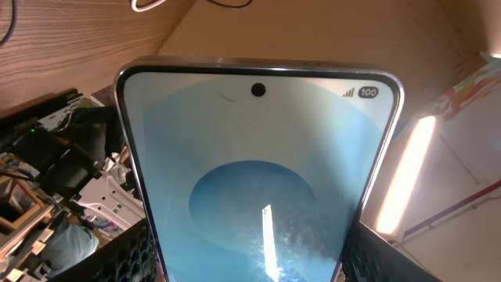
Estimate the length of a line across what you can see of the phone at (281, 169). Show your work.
Physical span ≈ 7.2 cm
Edge pixels: (133, 169), (377, 169)
Apparent span = 377 - 133 = 244 px
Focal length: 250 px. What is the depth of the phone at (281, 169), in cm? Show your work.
Depth = focal length · physical span / apparent span = 250 · 7.2 / 244 = 7.4 cm
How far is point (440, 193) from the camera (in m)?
2.158
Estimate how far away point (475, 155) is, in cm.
201.3
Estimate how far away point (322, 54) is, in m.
0.803
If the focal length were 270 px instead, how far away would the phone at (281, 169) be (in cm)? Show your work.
Depth = focal length · physical span / apparent span = 270 · 7.2 / 244 = 8.0 cm
